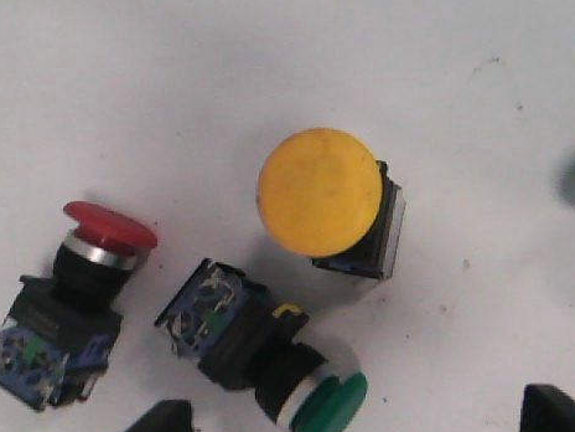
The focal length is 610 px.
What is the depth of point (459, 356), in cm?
23.8
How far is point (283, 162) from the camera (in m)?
0.182
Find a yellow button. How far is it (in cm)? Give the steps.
Location: (319, 185)
Edges: (274, 237), (364, 147)
Apparent span = sqrt((364 - 274)^2 + (237 - 147)^2) = 127 px
Physical span: about 3.8 cm
Depth = focal length * physical span / apparent span = 610 * 3.8 / 127 = 18.3 cm
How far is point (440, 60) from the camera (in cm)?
25.6
